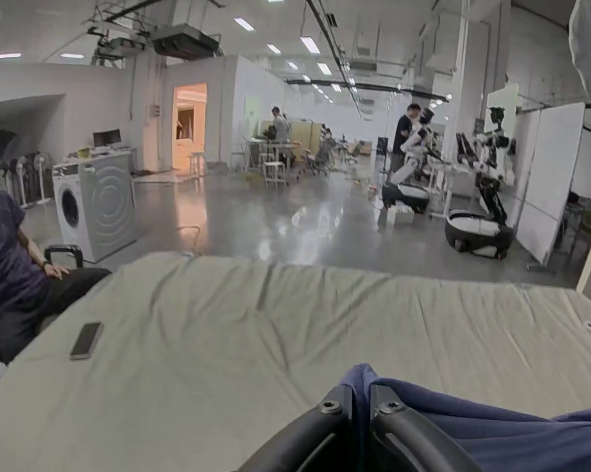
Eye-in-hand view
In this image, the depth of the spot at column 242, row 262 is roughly 105.3cm.
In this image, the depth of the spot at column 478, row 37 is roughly 406.1cm.
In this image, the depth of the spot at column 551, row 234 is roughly 193.0cm.
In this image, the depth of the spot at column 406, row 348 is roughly 60.3cm.
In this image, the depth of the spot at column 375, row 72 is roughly 646.3cm.
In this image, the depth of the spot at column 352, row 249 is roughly 256.5cm.
